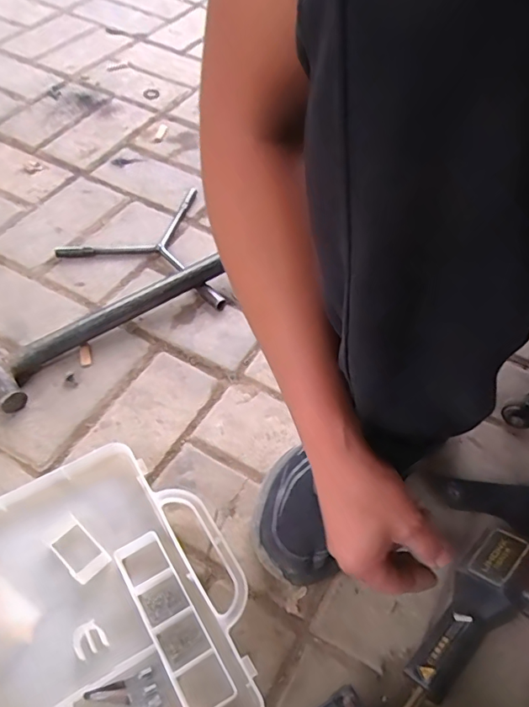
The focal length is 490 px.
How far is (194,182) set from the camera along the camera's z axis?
2.593 ft

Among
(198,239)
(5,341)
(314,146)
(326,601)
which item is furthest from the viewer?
(198,239)

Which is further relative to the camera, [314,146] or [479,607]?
[479,607]

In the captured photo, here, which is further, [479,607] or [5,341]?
[5,341]

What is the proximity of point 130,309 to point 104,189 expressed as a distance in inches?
10.86

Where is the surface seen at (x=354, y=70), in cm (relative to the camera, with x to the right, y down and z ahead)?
(2.8, -8.7, 16.7)

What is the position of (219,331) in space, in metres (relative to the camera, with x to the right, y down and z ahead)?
(-0.056, -0.023, 0.618)

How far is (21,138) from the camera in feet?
2.719

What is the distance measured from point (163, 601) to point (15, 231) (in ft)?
1.805

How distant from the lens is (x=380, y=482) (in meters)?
0.323

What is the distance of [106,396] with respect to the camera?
556mm

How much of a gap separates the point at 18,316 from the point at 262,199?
41.9cm

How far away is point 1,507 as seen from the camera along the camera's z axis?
0.452 m

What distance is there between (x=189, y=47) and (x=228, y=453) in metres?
0.901

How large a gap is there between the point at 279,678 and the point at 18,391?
388mm

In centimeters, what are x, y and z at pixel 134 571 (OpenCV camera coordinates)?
(-12.0, 20.1, 43.1)

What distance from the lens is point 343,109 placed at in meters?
0.179

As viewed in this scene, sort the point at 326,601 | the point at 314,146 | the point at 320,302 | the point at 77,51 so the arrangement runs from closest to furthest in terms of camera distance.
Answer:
the point at 314,146
the point at 320,302
the point at 326,601
the point at 77,51

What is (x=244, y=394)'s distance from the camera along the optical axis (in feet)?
1.848

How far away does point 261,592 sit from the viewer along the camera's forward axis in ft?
1.389

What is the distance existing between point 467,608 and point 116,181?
734 mm

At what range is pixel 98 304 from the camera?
639mm

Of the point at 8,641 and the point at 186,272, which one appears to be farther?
the point at 186,272
